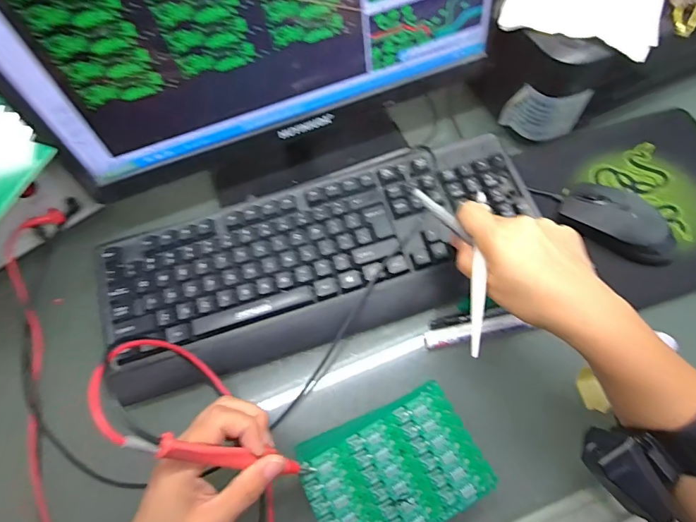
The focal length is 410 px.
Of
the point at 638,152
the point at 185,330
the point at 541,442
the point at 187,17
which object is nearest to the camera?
the point at 187,17

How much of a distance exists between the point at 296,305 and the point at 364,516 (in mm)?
178

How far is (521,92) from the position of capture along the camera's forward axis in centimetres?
43.3

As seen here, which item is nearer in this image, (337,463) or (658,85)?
(337,463)

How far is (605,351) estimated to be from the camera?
0.269 meters

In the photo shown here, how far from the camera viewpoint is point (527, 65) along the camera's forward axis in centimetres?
47.4

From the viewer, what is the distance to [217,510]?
0.262 meters

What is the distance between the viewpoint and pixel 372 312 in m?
0.397

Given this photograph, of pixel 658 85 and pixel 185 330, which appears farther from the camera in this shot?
pixel 658 85

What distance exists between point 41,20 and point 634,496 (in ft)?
1.687

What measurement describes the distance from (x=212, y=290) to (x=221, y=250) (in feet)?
0.134

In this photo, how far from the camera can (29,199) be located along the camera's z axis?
410 mm

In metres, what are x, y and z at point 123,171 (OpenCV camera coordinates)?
(-0.212, -0.084, 0.388)

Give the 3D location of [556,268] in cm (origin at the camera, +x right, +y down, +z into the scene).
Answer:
(14.5, 0.5, 28.4)

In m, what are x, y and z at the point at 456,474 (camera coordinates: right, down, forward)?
(0.083, 0.163, 0.312)

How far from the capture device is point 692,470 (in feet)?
0.878

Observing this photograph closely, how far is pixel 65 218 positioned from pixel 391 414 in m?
0.392

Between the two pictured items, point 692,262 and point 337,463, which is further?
point 692,262

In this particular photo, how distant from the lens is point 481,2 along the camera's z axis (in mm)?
390

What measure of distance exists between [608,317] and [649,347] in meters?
0.035

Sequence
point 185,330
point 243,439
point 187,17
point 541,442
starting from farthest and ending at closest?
point 541,442
point 185,330
point 187,17
point 243,439

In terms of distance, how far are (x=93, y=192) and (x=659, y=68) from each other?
23.49 inches

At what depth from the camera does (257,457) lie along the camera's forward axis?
0.279 metres
